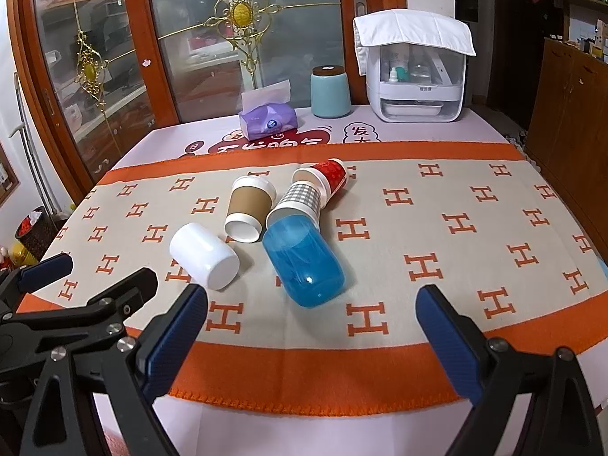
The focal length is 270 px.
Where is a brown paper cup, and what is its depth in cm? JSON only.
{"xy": [252, 199], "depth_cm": 39.5}
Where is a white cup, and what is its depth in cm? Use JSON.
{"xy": [200, 252], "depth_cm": 32.7}
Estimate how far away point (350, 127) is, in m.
0.677
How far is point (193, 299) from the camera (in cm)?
10.5
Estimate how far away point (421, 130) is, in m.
0.639
